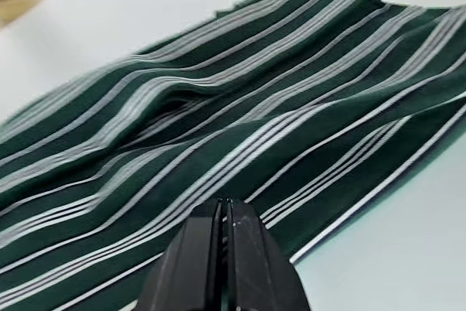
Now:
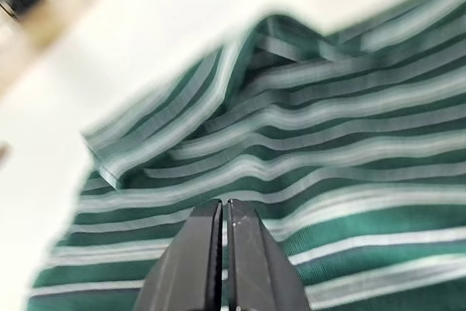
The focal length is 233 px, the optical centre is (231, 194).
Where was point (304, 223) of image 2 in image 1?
hidden
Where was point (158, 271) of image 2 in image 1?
on the gripper
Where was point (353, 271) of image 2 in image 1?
hidden
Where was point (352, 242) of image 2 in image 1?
hidden
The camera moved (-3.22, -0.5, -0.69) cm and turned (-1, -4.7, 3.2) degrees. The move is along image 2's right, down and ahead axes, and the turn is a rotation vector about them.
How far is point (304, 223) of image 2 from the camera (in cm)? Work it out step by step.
Match in image 1: hidden, so can't triangulate
Depth by eye: about 10.7 cm
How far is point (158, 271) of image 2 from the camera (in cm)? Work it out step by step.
Match in image 1: it moves with the camera, so can't triangulate
Depth by eye: about 6.0 cm
